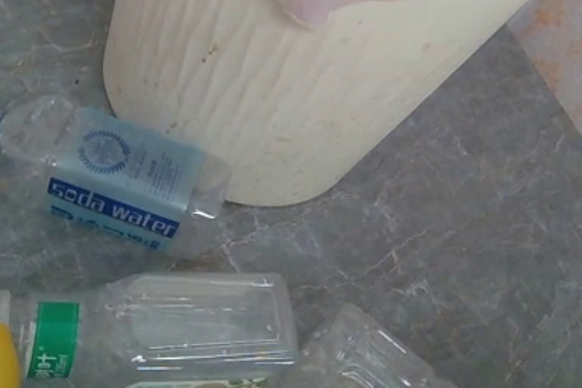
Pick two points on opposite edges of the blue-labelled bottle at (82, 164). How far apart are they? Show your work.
Real size: about 6.4 cm
Edges: (64, 217), (101, 112)
Apparent size = sqrt((101 - 64)^2 + (217 - 112)^2) = 111 px
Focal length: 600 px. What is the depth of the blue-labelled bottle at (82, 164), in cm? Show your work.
Depth = focal length * real size / apparent size = 600 * 6.4 / 111 = 34.6 cm
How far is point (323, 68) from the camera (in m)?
0.314
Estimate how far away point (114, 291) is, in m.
0.294
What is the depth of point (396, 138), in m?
0.553
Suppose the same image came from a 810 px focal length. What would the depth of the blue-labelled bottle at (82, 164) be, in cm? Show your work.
Depth = focal length * real size / apparent size = 810 * 6.4 / 111 = 46.7 cm
